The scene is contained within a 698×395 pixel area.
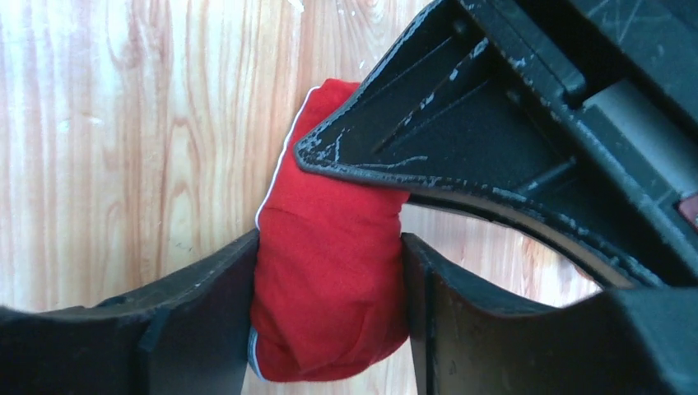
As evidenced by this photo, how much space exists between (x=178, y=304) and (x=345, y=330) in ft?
0.183

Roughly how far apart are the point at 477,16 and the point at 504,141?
34 mm

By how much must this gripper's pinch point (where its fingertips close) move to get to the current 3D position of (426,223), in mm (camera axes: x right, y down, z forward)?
(57, 0, 74)

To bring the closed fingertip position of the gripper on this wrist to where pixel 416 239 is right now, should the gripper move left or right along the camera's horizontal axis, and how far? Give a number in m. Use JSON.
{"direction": "right", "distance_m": 0.032}

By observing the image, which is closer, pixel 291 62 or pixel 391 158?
pixel 391 158

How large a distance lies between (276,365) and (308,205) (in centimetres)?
5.4

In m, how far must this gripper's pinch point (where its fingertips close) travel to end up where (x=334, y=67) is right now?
0.083

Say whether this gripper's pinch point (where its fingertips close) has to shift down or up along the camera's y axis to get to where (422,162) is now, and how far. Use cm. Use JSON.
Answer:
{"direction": "up", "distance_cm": 2.8}

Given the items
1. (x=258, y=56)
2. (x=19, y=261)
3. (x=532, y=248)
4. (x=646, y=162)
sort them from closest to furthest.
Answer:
(x=646, y=162), (x=19, y=261), (x=258, y=56), (x=532, y=248)

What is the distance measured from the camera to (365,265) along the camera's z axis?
0.116 metres

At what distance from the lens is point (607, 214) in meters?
0.076

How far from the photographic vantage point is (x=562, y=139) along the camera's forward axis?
0.265 ft

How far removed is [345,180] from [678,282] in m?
0.088

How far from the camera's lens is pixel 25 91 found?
10.3cm

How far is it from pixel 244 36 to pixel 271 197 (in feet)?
0.220

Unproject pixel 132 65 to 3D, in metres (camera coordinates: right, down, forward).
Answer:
(-0.073, -0.044, 0.119)

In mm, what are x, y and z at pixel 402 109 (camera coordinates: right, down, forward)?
(18, -28, 115)

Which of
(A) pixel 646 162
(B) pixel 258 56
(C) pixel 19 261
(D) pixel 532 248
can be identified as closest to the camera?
(A) pixel 646 162

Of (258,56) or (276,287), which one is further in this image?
(258,56)

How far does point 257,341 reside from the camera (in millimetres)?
117

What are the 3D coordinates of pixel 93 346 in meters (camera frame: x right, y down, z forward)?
(-0.036, 0.022, 0.050)

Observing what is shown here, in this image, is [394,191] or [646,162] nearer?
[646,162]

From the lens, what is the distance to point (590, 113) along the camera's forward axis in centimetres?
7.6

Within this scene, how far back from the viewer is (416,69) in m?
0.115

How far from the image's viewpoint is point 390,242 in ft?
0.406

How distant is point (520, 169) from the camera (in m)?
0.089

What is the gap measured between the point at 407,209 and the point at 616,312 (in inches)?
7.01
